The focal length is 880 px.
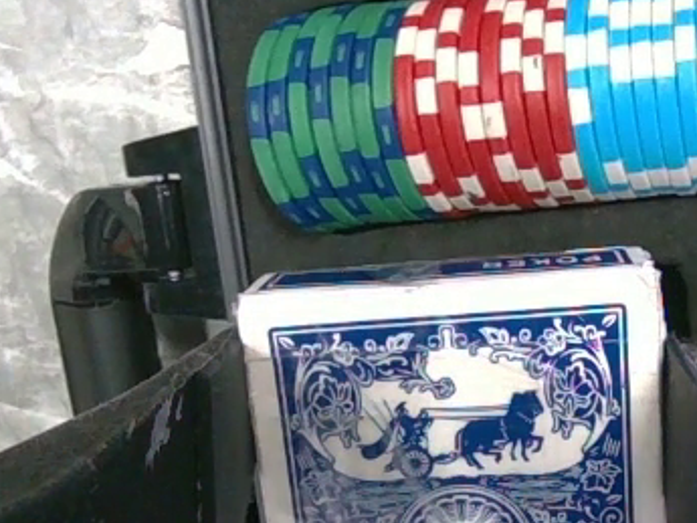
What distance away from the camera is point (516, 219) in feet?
0.515

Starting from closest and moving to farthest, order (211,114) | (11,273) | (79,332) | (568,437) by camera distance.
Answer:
(568,437) < (211,114) < (79,332) < (11,273)

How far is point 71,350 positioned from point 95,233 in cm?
3.1

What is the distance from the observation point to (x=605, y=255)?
132 mm

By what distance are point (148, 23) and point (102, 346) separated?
0.077 meters

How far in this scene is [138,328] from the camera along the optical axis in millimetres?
211

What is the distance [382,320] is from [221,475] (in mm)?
47

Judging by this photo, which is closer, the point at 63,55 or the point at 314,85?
the point at 314,85

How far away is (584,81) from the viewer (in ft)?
0.443

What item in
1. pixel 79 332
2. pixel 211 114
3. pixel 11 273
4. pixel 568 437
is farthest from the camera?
pixel 11 273

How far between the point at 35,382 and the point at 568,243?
14.9 centimetres

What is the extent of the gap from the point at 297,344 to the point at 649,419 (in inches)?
2.26

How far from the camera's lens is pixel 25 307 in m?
0.237

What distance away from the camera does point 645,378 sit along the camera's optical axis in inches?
4.87

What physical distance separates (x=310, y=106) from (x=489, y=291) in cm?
4.3

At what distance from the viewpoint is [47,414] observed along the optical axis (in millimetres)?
240

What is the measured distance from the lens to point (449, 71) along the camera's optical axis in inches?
5.52

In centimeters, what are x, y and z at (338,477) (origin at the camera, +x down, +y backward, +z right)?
(3.3, -13.8, -0.1)

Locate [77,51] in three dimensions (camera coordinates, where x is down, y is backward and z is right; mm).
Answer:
(-50, -222, -63)

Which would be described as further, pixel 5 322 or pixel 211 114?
pixel 5 322

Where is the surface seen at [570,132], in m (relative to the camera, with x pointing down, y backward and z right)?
(-0.021, -0.138, 0.036)

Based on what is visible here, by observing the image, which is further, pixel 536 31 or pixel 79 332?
pixel 79 332

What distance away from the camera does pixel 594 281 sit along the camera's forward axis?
126mm
